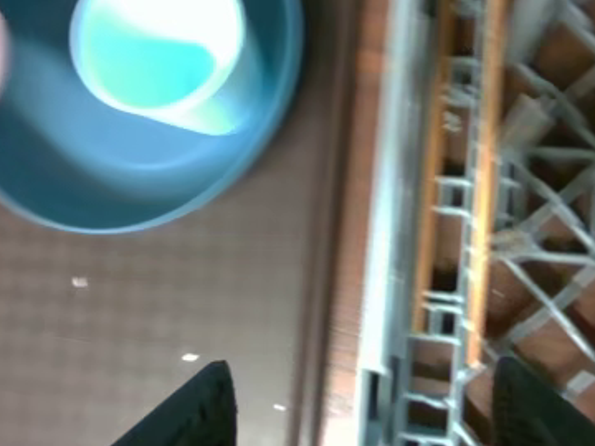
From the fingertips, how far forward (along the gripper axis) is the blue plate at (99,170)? ~9.1 inches
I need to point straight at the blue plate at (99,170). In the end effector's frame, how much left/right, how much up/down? 6.0 inches to the left, 1.7 inches down
